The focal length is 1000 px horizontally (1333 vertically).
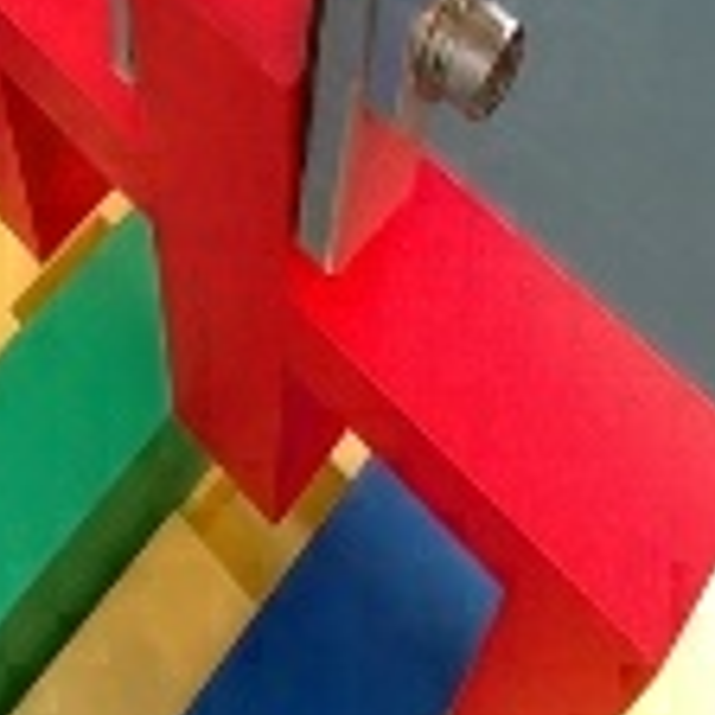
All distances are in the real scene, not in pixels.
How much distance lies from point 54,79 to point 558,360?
0.089 m

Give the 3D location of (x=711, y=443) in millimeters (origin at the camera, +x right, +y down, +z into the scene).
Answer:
(47, 9, 145)

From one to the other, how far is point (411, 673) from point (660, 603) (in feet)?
0.235

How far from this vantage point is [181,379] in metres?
0.195

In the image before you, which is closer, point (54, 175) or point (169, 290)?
point (169, 290)

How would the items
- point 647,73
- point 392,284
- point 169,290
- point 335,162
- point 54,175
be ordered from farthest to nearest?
1. point 647,73
2. point 54,175
3. point 169,290
4. point 392,284
5. point 335,162

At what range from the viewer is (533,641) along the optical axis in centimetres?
15.2

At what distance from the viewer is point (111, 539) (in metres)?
0.221

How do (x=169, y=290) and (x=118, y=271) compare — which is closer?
(x=169, y=290)

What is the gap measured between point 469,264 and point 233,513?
0.124 m

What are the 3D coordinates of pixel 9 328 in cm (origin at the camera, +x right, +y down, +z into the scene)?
(-9.1, -0.6, 25.1)

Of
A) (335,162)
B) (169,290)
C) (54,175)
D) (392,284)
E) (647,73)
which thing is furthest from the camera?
(647,73)

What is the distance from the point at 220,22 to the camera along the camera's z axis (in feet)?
0.410

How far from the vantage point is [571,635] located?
0.143 metres

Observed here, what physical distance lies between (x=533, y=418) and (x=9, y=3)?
0.334ft

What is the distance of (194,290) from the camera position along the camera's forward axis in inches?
6.64

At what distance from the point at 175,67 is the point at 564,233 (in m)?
0.230

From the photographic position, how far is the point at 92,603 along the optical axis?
0.229 metres

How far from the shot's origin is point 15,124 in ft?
0.636

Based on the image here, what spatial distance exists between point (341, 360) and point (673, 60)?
274mm

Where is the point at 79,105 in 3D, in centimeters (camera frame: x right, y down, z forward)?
(-4.7, -3.2, 16.4)

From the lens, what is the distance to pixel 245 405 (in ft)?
0.592
